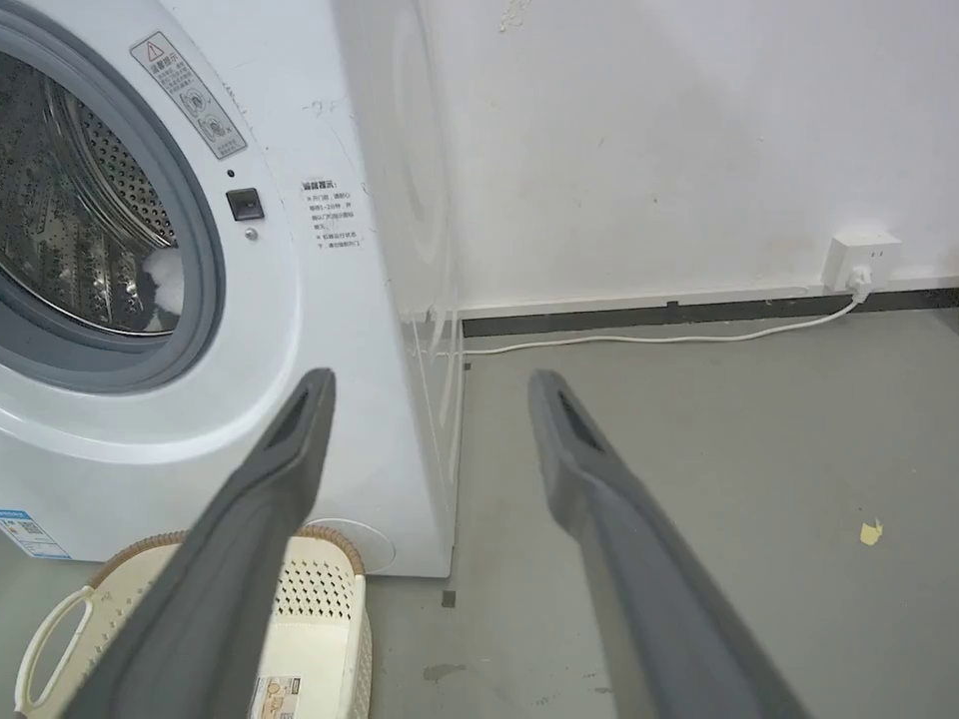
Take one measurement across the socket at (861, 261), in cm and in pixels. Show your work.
Physical size ≈ 10.9 cm
Opposite edges: (826, 261), (897, 261)
Size in pixels = 897 − 826 = 71 px
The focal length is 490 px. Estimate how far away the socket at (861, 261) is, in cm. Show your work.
Distance = focal length × physical size ÷ size in pixels = 490 × 10.9 ÷ 71 = 75.2 cm
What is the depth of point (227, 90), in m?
0.285
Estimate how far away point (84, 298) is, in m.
0.580
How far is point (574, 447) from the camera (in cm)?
8.8
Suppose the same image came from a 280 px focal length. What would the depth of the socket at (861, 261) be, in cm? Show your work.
Distance = focal length × physical size ÷ size in pixels = 280 × 10.9 ÷ 71 = 43.0 cm
